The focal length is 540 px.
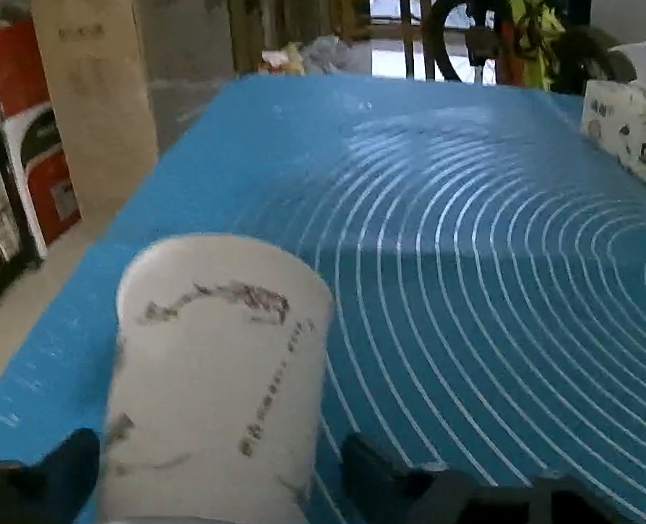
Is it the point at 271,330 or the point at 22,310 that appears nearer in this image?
the point at 271,330

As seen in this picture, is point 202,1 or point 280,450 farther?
point 202,1

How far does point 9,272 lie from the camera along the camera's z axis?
96.6 cm

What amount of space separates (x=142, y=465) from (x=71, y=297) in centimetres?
15.4

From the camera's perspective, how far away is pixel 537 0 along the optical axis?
1.04 metres

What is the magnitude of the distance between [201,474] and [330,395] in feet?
0.29

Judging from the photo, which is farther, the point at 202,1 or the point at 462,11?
the point at 462,11

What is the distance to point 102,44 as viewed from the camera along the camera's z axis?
0.85 meters

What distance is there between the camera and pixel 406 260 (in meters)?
0.26

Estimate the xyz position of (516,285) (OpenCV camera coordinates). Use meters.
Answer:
(0.091, 0.009, 0.243)

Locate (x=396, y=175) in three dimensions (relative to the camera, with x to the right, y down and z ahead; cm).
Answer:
(4.7, -5.5, 34.1)

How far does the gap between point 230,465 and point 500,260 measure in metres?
0.19

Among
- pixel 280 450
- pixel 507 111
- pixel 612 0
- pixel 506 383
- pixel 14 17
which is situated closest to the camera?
pixel 280 450

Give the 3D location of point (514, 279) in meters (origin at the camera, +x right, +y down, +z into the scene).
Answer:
(0.091, 0.007, 0.247)

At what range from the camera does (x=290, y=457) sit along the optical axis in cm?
11.7

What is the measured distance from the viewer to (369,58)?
242.8cm

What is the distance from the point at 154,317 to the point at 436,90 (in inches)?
17.21

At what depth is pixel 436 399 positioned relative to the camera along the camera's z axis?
0.19 meters

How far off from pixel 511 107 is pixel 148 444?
0.46 m

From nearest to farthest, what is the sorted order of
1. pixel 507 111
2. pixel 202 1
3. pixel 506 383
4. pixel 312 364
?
pixel 312 364 < pixel 506 383 < pixel 507 111 < pixel 202 1

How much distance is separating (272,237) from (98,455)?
16.9 centimetres

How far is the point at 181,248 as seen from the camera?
0.14 m

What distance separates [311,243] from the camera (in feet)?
0.89
